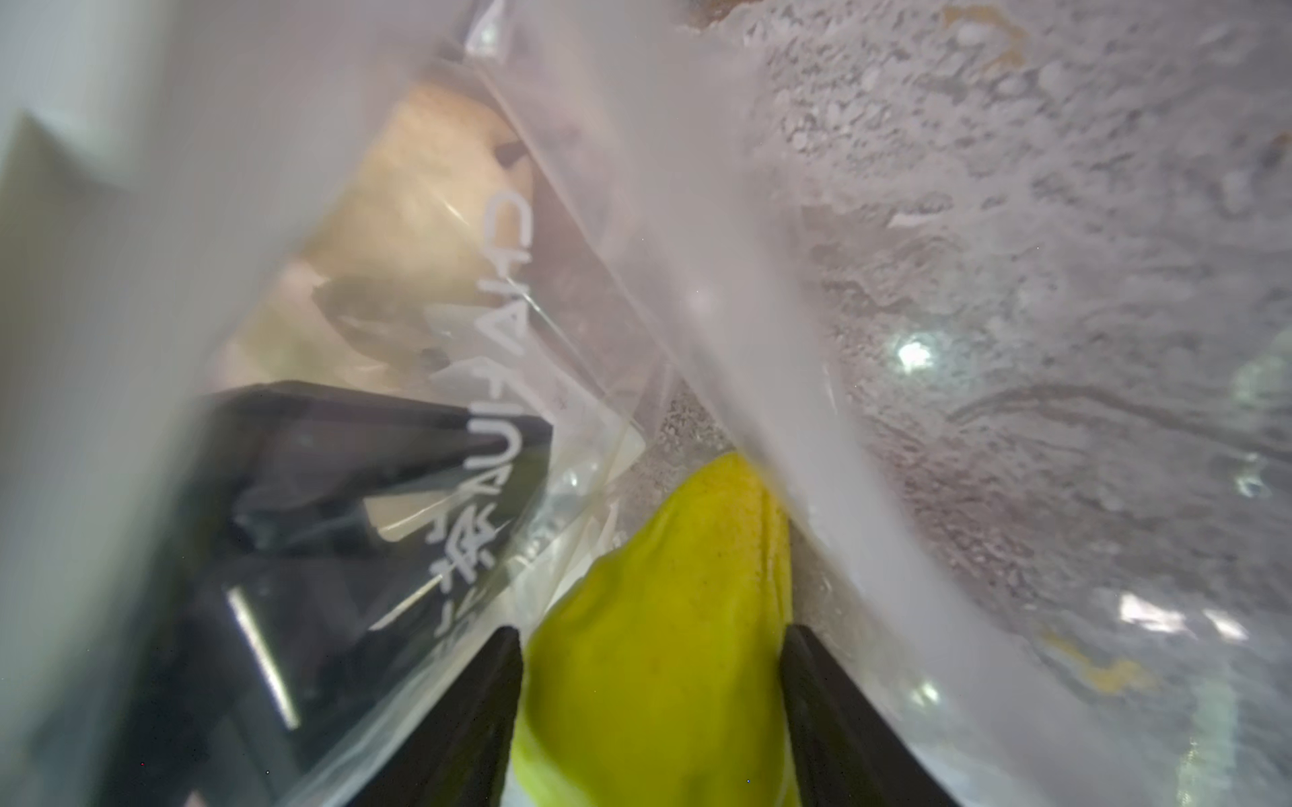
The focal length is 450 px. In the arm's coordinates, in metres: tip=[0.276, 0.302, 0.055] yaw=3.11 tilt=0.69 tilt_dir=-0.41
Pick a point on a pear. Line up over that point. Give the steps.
Pear: pixel (665, 629)
Where the gripper would land: (649, 654)
Offset right in the image ≈ 0.005 m
Offset up in the image ≈ 0.007 m
Image right, in the arm's axes = (cos(yaw), sin(yaw)) = (cos(3.11), sin(3.11)) = (-1.000, 0.032)
Image up, in the arm's axes = (-sin(yaw), cos(yaw)) = (-0.032, -1.000)
Move = offset right · image right + offset up · image up = 0.005 · (-1.000, 0.032) + 0.007 · (-0.032, -1.000) = (-0.005, -0.007) m
Goal = tip + move = (0.276, 0.302) + (-0.005, -0.007) = (0.271, 0.295) m
Length of the move = √((-0.005)² + (-0.007)²) = 0.009 m
Lined up before moving (within 0.02 m)? 0.009 < 0.02, so yes
